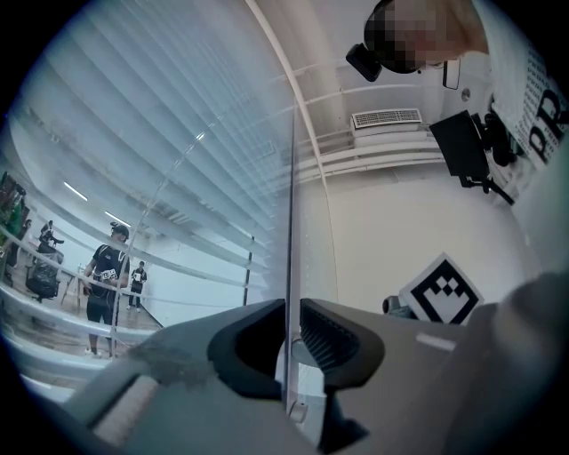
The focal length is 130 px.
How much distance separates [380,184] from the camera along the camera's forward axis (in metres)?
1.717

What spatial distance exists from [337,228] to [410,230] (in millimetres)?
951

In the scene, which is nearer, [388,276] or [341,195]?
[388,276]

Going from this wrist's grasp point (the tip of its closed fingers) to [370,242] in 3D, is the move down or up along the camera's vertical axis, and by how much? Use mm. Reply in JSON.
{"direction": "down", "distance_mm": 120}

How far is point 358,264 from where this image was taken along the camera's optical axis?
4.706 feet

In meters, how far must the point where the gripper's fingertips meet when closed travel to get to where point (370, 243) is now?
1.703

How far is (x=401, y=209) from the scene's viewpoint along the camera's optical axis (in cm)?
146.5

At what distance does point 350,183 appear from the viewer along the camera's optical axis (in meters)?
1.904

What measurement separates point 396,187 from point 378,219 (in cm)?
63.8

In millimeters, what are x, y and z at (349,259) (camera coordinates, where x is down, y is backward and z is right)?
(382, -1493, 751)

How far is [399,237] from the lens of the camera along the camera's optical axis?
135.5cm

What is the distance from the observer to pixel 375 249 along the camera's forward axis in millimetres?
1424

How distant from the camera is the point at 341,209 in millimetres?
1789

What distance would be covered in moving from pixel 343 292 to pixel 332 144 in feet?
6.743

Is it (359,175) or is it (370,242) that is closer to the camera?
(370,242)

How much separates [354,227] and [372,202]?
47.7cm

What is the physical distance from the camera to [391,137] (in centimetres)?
130.0

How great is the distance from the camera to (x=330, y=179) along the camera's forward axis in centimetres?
206.3

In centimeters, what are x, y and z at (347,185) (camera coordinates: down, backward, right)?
(-65.7, -190.8, 92.6)

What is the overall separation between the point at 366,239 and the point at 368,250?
0.136m

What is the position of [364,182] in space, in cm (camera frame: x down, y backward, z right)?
(-69.3, -182.1, 118.9)

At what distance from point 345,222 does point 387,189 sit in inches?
32.87

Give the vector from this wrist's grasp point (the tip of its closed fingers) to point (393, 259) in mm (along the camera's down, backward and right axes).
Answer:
(308, -1188, 1227)

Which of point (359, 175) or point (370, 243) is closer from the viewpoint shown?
point (370, 243)
